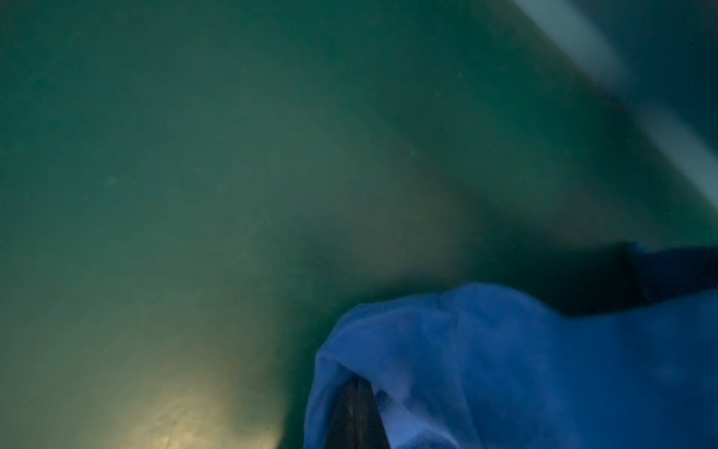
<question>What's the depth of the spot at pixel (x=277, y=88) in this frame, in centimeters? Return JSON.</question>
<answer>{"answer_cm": 9.8}</answer>
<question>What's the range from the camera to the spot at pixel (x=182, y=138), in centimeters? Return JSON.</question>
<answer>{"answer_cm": 9.2}</answer>
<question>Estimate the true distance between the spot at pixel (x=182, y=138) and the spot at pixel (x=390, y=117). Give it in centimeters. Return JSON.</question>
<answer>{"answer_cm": 8.0}</answer>
